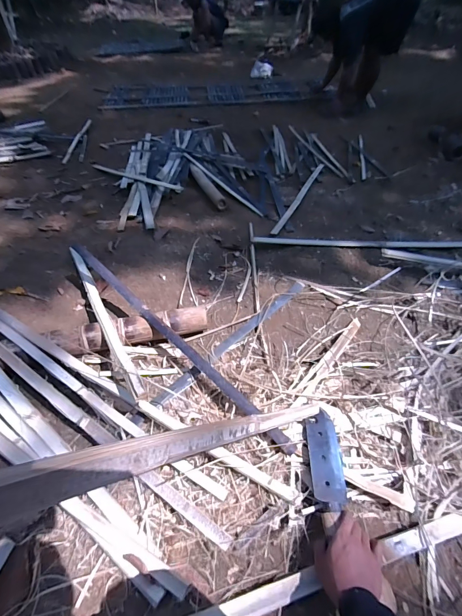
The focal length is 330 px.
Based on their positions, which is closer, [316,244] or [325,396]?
[325,396]

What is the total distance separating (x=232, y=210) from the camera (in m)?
1.59

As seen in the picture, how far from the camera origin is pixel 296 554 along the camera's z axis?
1.972 ft

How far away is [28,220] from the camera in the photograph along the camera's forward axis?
1.57 metres

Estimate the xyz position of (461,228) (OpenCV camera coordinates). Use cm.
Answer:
(105.4, -36.3, 149.2)

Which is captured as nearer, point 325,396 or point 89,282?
point 325,396

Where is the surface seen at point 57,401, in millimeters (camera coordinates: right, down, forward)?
(-405, 219, 762)

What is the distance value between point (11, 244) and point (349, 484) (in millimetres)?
1539

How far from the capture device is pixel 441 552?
607 millimetres

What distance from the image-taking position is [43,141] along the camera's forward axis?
7.783ft

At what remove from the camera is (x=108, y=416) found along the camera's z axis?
750 mm

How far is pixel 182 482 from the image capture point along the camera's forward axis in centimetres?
68.0

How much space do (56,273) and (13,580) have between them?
92.9cm

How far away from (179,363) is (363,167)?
1.87m

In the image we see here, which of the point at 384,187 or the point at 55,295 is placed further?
the point at 384,187

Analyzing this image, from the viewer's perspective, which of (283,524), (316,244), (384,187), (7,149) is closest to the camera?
(283,524)

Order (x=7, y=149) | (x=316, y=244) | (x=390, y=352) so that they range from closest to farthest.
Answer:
(x=390, y=352), (x=316, y=244), (x=7, y=149)

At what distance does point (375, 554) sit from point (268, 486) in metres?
0.21

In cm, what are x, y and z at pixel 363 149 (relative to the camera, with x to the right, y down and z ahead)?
(97.3, -116.4, 240.3)

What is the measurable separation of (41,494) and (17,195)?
211.0 centimetres

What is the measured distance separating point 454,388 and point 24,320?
123.9cm

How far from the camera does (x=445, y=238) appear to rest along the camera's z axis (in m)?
1.42

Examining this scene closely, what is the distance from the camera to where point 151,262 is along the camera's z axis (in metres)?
1.23
